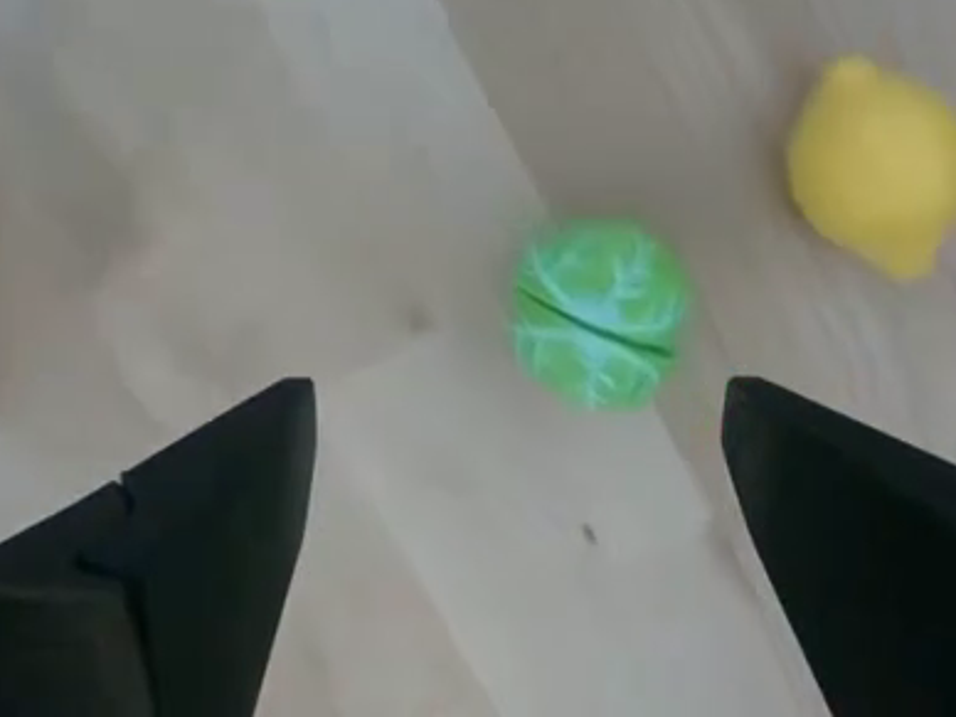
In the wrist camera image, what side-to-side and up-down translation aligns the tool tip with the yellow lemon at (878, 146)? (in centimeters) Round it. Write numbers in words.
Right by nine centimetres, up by two centimetres.

Is the green round produce at (599, 282) sitting left or right of the fingertips?
Right.

Would a 20 centimetres advance of the TCP along its approach vector fall short of the yellow lemon at (878, 146)? Write 1 for yes and 0 for no.
0

Tool tip moves 7 centimetres along its heading. Still short of the green round produce at (599, 282) afterwards? Write 1 for yes and 0 for no.
1

